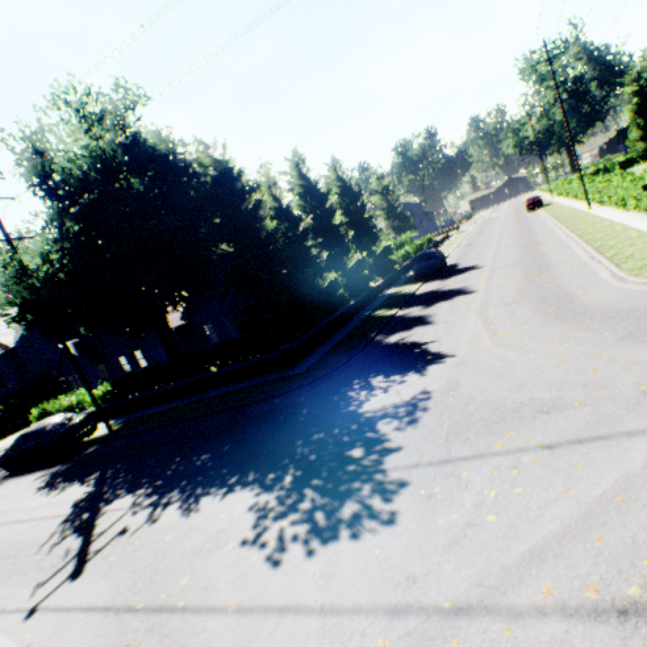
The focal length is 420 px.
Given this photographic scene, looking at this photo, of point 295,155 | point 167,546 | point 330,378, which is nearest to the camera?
point 167,546

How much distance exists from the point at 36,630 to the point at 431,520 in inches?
257

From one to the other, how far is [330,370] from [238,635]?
10074 mm

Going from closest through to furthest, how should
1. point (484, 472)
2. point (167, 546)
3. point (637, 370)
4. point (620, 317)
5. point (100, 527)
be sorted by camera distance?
point (484, 472) < point (637, 370) < point (167, 546) < point (620, 317) < point (100, 527)

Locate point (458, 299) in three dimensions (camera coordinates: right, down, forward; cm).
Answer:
(600, -106, 1814)

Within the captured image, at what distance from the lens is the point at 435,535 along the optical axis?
518 cm

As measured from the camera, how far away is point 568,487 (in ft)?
16.3

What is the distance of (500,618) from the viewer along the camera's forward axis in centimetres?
379

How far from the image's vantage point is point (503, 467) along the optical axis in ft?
19.3

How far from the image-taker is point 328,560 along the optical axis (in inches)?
220

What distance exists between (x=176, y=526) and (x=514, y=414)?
22.1ft

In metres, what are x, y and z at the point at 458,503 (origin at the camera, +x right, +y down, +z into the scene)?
(1.85, 2.46, 5.58)

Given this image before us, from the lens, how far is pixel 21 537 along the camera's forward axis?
11.5m

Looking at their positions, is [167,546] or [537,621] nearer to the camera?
[537,621]

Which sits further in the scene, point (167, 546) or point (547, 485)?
point (167, 546)

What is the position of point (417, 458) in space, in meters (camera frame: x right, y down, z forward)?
(1.64, 2.33, 7.11)

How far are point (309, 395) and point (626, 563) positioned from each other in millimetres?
10045

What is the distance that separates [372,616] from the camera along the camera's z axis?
4456mm

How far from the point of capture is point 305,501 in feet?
23.9

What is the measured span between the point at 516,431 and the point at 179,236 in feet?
67.9

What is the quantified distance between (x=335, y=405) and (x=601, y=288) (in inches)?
332

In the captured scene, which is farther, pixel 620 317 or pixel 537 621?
pixel 620 317

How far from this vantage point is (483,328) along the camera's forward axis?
12.6 meters
